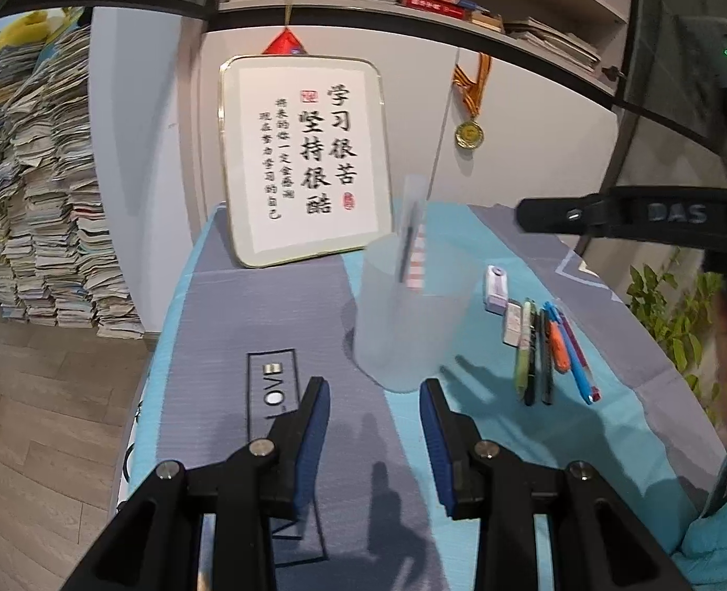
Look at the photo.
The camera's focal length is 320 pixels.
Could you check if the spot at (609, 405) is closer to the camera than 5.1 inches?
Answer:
No.
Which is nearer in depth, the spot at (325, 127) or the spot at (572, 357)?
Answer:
The spot at (572, 357) is closer to the camera.
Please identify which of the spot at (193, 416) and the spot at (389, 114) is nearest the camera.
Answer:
Pretty sure it's the spot at (193, 416).
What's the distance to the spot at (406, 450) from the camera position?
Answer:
Roughly 7.6 inches from the viewpoint.
